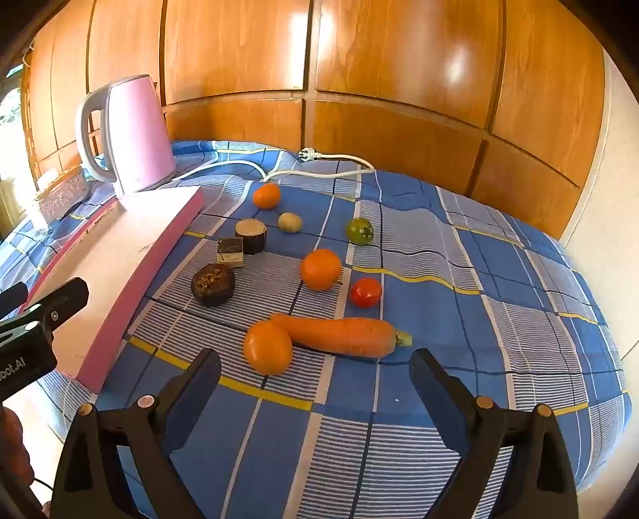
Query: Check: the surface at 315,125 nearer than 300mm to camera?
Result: no
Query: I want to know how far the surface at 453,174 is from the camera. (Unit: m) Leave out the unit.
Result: 0.449
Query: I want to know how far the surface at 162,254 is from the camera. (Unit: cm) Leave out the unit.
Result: 23.2
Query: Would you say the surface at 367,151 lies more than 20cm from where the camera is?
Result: yes
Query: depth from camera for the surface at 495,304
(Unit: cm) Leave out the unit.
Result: 23.5
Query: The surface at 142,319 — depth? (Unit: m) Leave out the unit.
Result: 0.184
